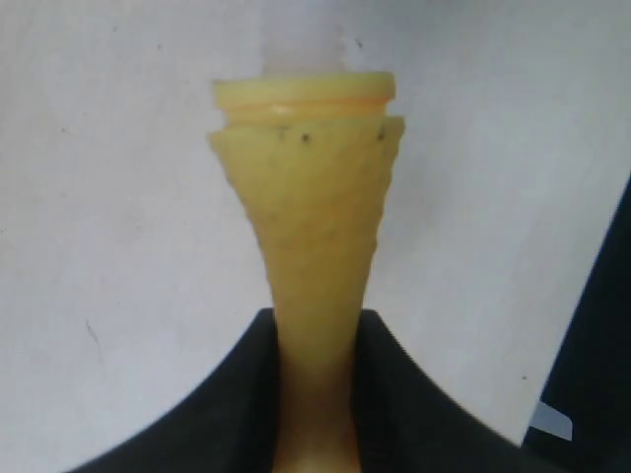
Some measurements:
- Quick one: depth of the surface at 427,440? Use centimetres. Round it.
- Somewhere near 7 cm.
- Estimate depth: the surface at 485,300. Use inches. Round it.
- Estimated at 10 in.
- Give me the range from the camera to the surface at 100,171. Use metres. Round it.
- Looks like 0.21 m.
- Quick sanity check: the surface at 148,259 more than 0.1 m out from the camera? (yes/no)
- Yes.
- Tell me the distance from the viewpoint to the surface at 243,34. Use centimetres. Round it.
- It's roughly 22 cm from the lens.
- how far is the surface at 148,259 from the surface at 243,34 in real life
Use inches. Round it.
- Best guess: 4 in.
